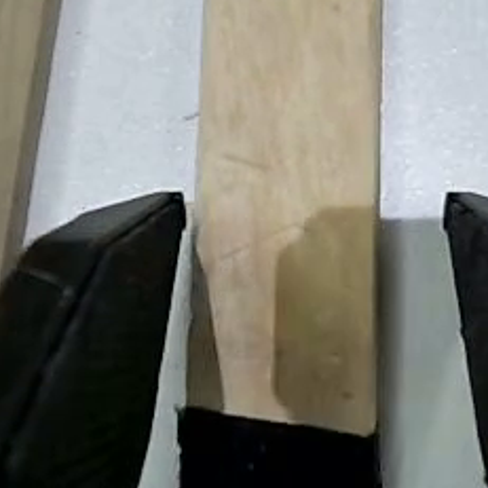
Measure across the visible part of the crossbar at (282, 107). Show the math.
Real span ≈ 2.7 cm
Endpoints: (200, 107), (379, 108)
Span in the image = √((379 - 200)² + (108 - 107)²) = 179 px
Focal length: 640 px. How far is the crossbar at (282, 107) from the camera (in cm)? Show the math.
Distance from the camera = focal length · real span / span in the image = 640 · 2.7 / 179 = 9.7 cm
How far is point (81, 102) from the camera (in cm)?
11.5
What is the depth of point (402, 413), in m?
0.104
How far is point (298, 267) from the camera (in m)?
0.095
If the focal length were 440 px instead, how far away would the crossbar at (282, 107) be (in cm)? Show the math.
Distance from the camera = focal length · real span / span in the image = 440 · 2.7 / 179 = 6.6 cm
